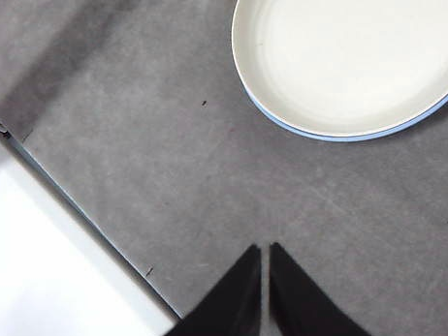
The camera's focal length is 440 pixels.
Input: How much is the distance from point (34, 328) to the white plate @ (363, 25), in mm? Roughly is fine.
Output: 392 mm
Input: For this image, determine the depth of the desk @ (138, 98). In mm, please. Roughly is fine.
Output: 445 mm
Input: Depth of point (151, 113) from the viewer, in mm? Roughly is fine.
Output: 433 mm
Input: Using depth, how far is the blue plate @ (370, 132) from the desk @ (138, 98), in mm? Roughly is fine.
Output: 237 mm
